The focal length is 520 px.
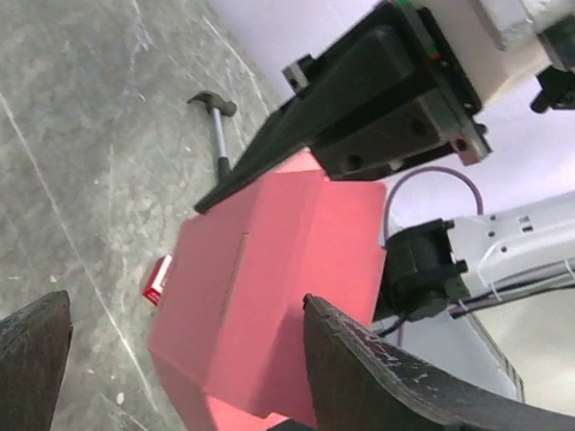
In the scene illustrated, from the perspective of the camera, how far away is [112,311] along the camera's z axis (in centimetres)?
36.5

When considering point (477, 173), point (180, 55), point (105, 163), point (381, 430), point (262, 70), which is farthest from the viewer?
point (477, 173)

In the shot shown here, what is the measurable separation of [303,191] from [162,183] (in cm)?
31.1

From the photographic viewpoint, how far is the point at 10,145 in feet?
1.163

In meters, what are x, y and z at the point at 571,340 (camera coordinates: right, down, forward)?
(0.561, 0.252, 1.117)

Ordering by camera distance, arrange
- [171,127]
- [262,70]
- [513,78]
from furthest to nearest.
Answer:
[262,70], [171,127], [513,78]

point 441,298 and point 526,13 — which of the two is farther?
point 441,298

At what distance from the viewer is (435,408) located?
0.074 m

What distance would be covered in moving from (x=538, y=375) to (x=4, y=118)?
3.866 ft

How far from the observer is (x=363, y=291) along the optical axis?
0.610 feet

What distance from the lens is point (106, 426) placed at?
32.3cm

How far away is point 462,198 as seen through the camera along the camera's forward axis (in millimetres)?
843

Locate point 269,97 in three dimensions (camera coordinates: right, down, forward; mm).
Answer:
(-28, -160, 723)

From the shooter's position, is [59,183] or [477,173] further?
[477,173]

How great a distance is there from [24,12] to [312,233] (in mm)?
382

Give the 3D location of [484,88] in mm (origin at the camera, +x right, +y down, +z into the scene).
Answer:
(78, -51, 225)

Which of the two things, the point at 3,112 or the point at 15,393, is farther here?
the point at 3,112

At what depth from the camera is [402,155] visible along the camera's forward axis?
23.6 cm

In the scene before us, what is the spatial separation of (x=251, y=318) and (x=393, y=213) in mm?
736

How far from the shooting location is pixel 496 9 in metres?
0.175

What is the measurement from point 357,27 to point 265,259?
11.7cm

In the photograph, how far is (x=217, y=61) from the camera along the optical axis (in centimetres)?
65.1
